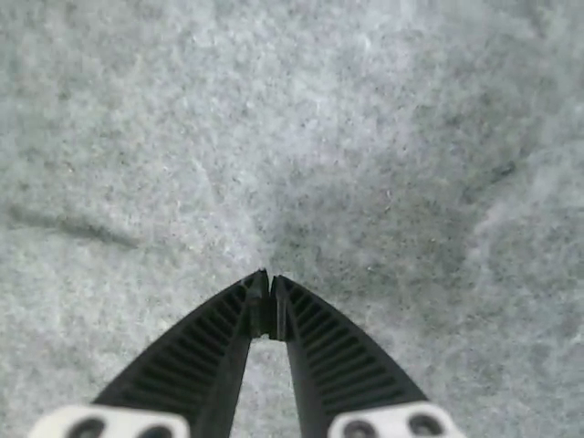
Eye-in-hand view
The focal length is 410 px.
<question>Could you estimate how far the surface at (x=506, y=149) is from the camera?
[A] 12.3 cm [B] 7.0 cm</question>
<answer>A</answer>
<question>I'd like the distance from the camera to the surface at (x=407, y=67).
[A] 12.1 cm [B] 82.8 cm [C] 43.6 cm [D] 22.9 cm</question>
<answer>A</answer>
<question>Work out how far the surface at (x=314, y=135) is from the camera's viewpoint.
[A] 12.3 cm [B] 24.8 cm [C] 50.1 cm [D] 6.1 cm</question>
<answer>A</answer>
<question>Distance between the surface at (x=506, y=149) and the surface at (x=548, y=21) please
[A] 1.8 cm [B] 3.8 cm [C] 2.6 cm [D] 1.3 cm</question>
<answer>B</answer>
<question>Between the surface at (x=526, y=246) and the surface at (x=407, y=67), what's the distance?
[A] 23.5 cm [B] 12.4 cm [C] 6.5 cm</question>
<answer>C</answer>
<question>How far into the scene is the surface at (x=548, y=21), counting from the camera?
[A] 24.2 cm [B] 49.2 cm [C] 11.9 cm</question>
<answer>C</answer>
<question>i need the depth for the surface at (x=526, y=246)
[A] 5.9 cm [B] 8.7 cm [C] 12.7 cm</question>
<answer>C</answer>
